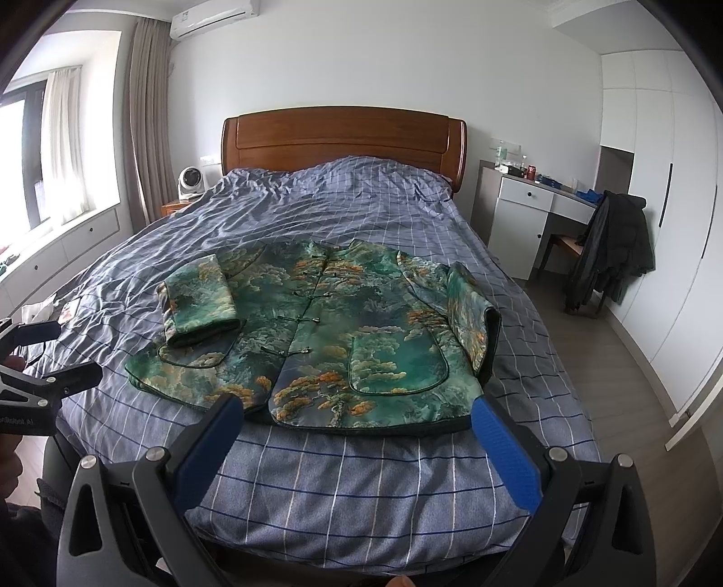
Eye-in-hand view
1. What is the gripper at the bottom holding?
Nothing
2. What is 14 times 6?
14 times 6 is 84.
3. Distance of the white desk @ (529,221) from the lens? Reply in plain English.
167.6 cm, roughly.
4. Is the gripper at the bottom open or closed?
It's wide open
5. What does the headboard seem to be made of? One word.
Wood
